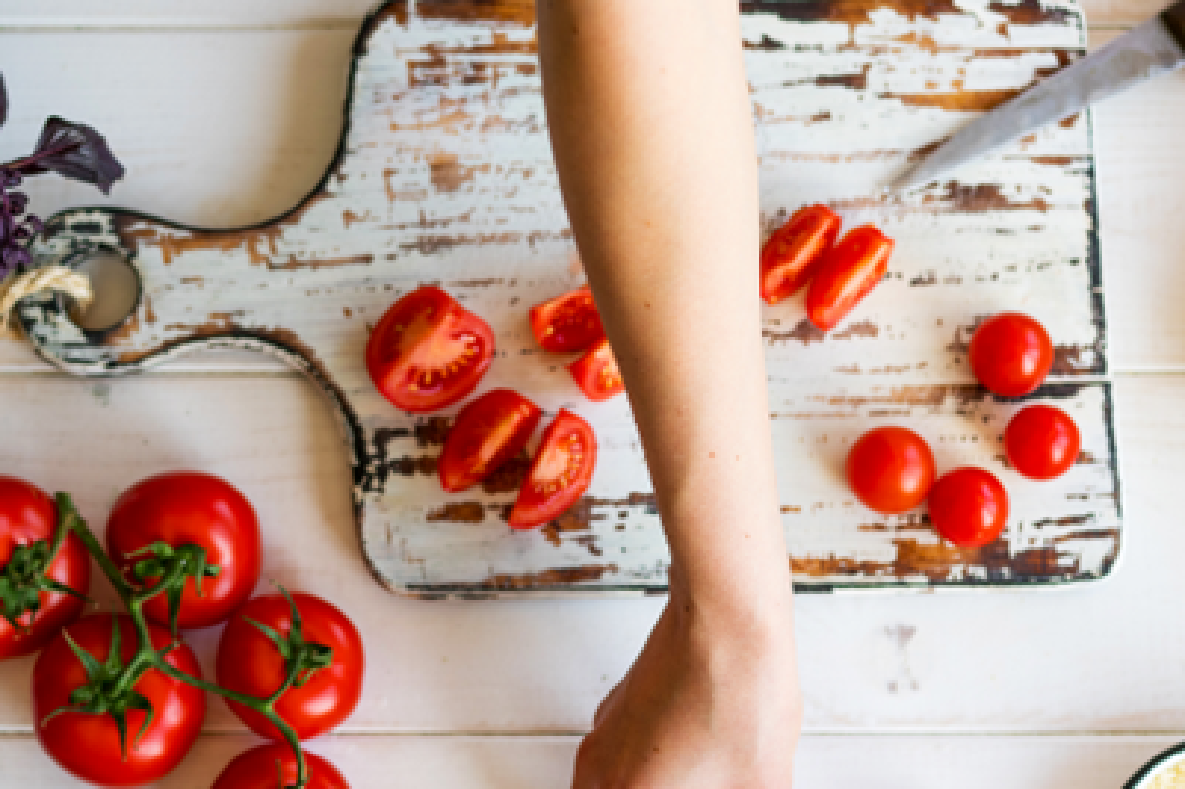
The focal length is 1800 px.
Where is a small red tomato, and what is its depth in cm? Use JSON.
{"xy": [98, 731], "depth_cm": 64.9}
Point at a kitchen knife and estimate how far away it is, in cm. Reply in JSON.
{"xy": [1094, 75], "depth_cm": 68.8}
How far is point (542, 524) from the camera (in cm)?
67.8
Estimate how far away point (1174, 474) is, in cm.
69.8
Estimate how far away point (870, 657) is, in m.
0.688
